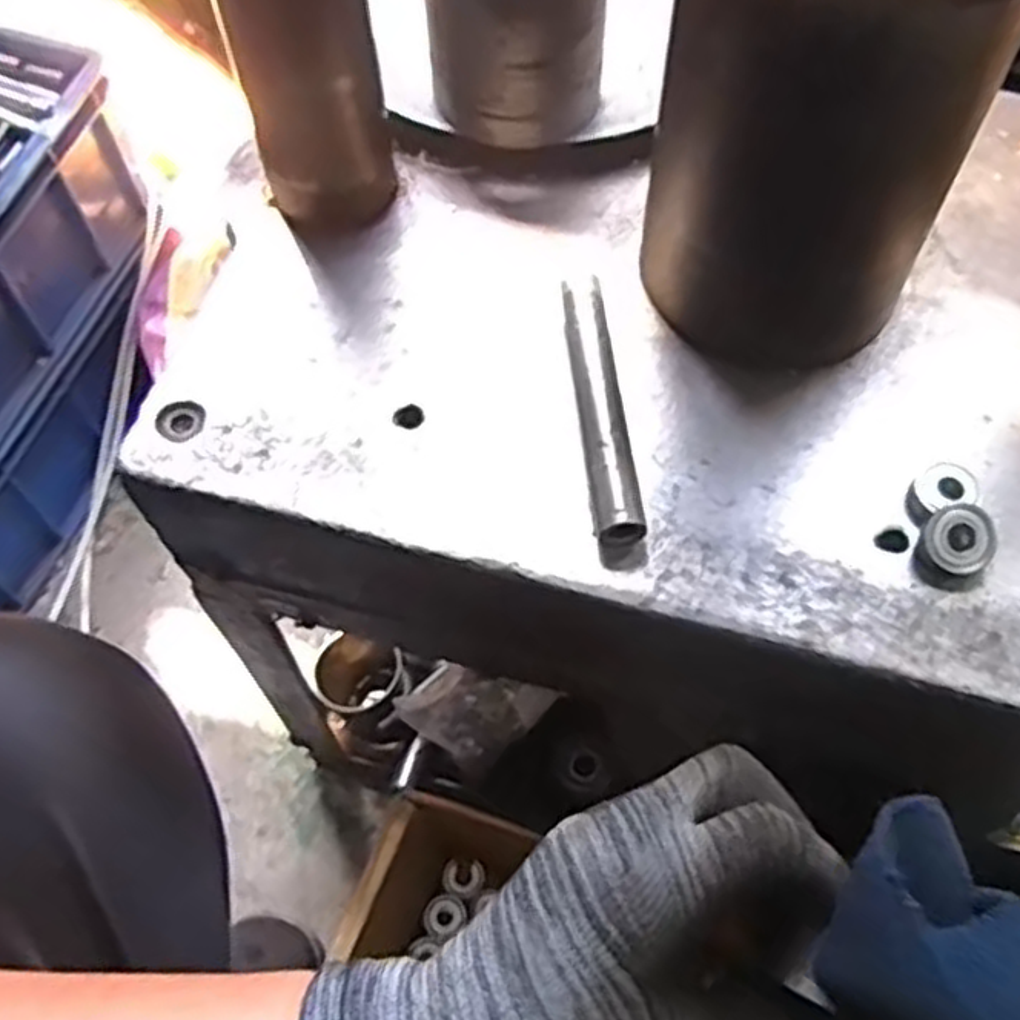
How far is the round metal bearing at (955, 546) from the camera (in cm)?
43.4
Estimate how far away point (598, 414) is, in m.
0.44
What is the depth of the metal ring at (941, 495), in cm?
44.7
